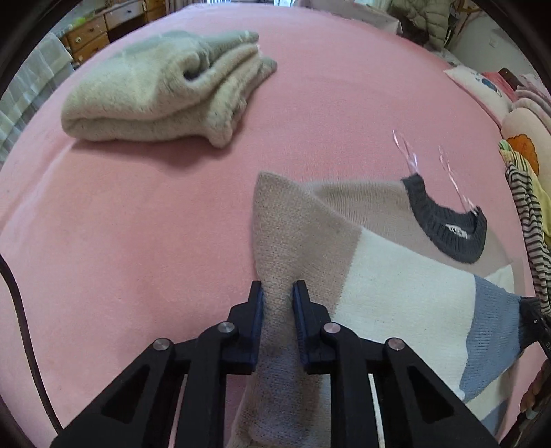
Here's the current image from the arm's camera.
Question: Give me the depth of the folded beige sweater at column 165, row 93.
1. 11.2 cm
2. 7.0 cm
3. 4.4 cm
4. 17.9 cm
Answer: 1. 11.2 cm

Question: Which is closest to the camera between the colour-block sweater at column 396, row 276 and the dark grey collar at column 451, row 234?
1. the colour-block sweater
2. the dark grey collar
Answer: 1. the colour-block sweater

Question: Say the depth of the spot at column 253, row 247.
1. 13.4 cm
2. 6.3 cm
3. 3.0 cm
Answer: 1. 13.4 cm

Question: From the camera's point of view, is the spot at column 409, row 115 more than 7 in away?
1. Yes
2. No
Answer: 1. Yes

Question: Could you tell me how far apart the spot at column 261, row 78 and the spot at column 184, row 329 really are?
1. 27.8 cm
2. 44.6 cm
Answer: 1. 27.8 cm

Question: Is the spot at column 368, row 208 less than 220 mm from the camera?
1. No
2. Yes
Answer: 2. Yes

